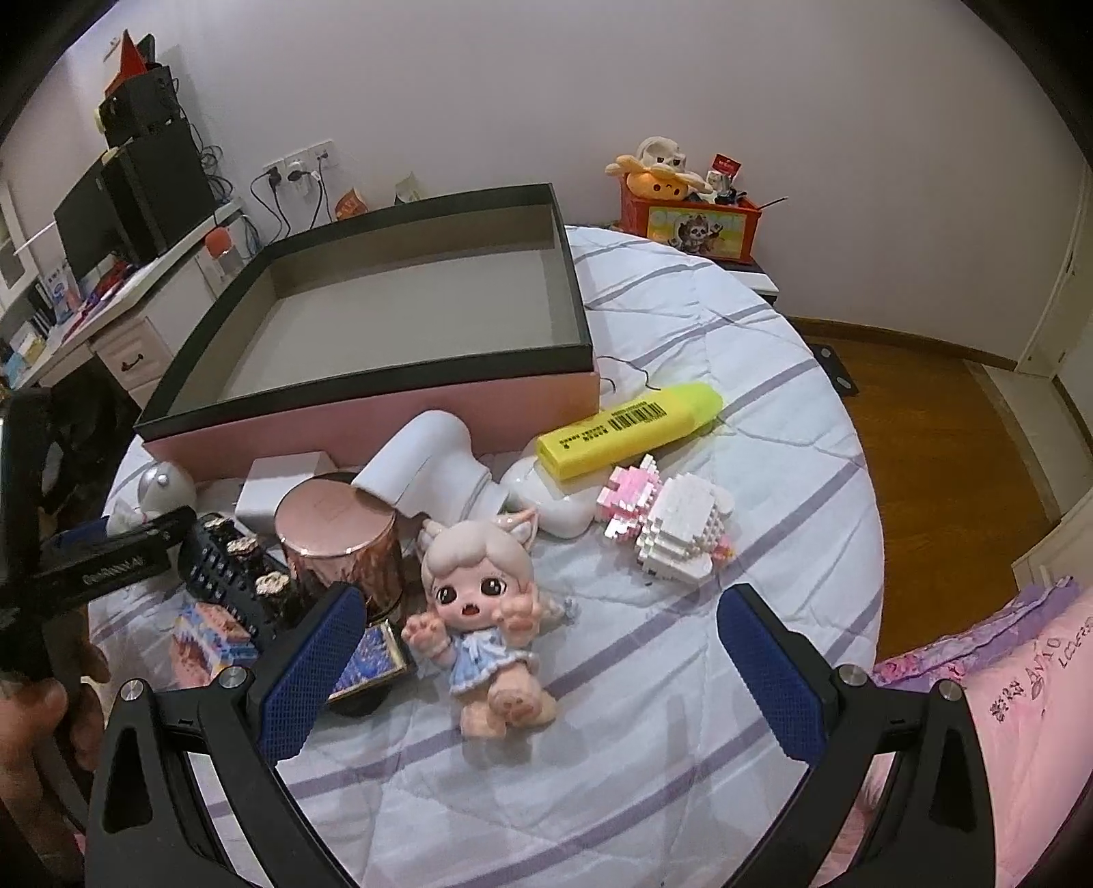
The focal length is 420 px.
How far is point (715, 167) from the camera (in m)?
0.85
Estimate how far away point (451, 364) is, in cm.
16.4
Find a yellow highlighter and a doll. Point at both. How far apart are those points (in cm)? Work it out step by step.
Yellow highlighter: at (662, 417), depth: about 18.3 cm
Doll: at (479, 624), depth: about 12.7 cm
Offset across the image: about 10.4 cm
Depth offset = 18.3 - 12.7 = 5.6 cm
Straight-line distance = sqrt(offset across the image^2 + depth offset^2) = sqrt(10.4^2 + 5.6^2) = 11.8 cm
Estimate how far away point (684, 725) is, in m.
0.12
